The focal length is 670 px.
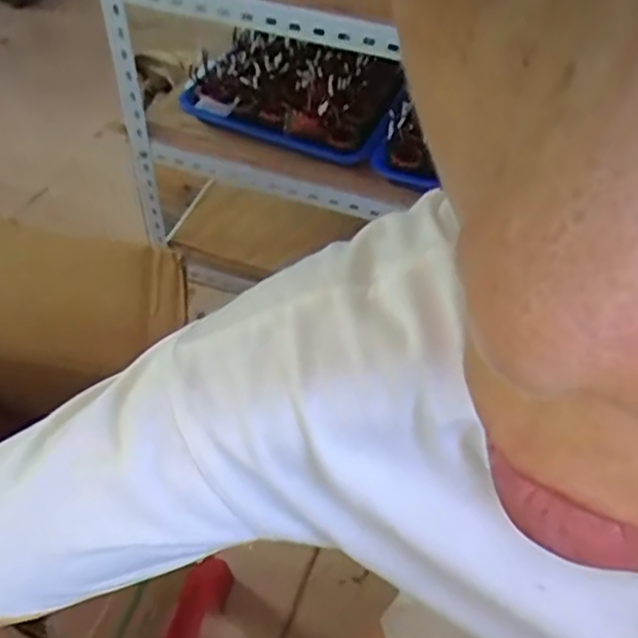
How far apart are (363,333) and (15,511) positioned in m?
0.145

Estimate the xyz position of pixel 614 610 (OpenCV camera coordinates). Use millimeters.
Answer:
(126, 124, 286)

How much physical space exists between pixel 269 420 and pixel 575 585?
153 mm

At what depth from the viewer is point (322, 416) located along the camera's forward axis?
225 millimetres

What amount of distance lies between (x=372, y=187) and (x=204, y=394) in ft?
1.816

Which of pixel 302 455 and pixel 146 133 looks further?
pixel 146 133

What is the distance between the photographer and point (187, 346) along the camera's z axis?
0.823 feet

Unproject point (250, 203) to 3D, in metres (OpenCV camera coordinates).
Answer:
(-0.107, -0.180, 1.041)

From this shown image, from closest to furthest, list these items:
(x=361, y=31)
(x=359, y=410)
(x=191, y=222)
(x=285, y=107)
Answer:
(x=359, y=410), (x=361, y=31), (x=285, y=107), (x=191, y=222)

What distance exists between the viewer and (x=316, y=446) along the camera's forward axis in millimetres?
230

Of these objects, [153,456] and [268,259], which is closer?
[153,456]

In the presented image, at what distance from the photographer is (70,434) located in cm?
25.4

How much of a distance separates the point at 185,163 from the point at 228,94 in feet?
0.329

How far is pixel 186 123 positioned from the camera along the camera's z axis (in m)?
0.843

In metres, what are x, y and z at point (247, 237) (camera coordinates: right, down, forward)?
(-0.109, -0.124, 1.017)

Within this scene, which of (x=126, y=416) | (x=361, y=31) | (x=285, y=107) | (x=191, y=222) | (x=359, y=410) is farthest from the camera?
(x=191, y=222)

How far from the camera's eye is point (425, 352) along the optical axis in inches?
8.39

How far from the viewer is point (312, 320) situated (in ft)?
0.745

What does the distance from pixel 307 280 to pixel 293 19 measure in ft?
1.568

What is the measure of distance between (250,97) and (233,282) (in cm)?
27.9

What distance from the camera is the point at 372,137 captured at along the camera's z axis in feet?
2.556

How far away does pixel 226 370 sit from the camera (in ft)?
0.777

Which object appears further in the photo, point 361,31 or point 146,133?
point 146,133
